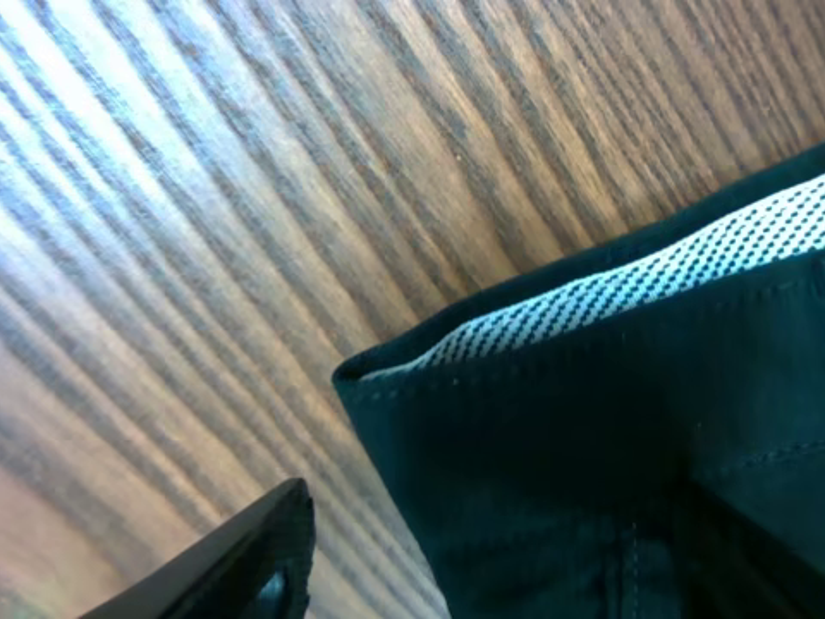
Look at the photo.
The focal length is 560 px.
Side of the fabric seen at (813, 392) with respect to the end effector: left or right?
Right.
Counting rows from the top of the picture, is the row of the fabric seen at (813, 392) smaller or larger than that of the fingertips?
Smaller.
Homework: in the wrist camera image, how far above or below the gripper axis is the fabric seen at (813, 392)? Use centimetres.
Up 2.0 cm.
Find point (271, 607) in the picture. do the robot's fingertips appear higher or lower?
Higher.
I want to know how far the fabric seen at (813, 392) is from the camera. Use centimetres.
~9.1 cm.
